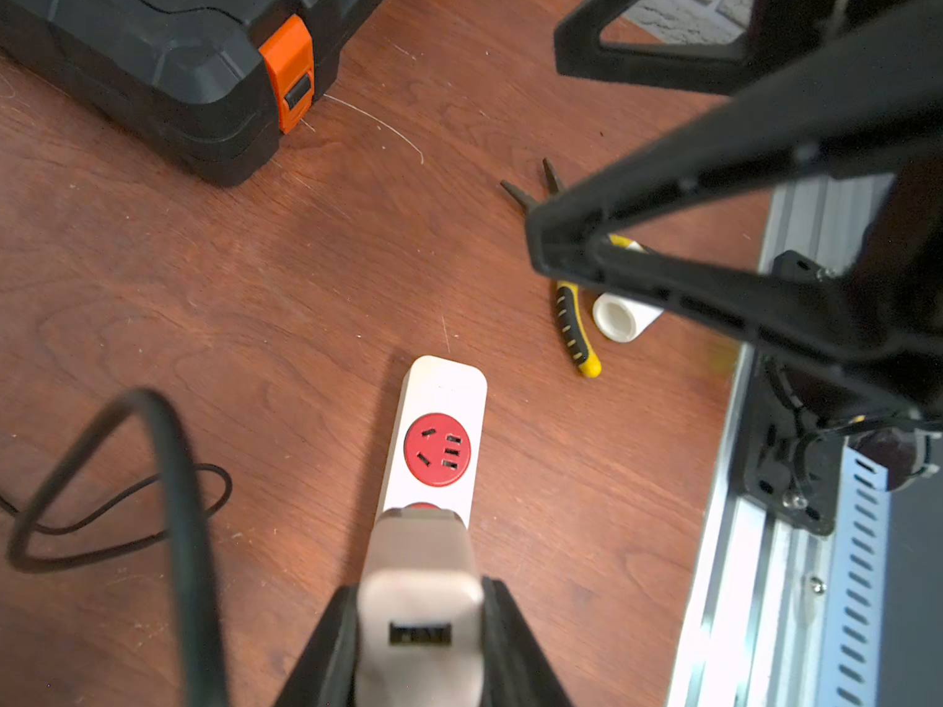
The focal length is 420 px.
What's the z-distance of the beige plug at 419,626 from the camera?
Options: 8 centimetres | 18 centimetres
8 centimetres
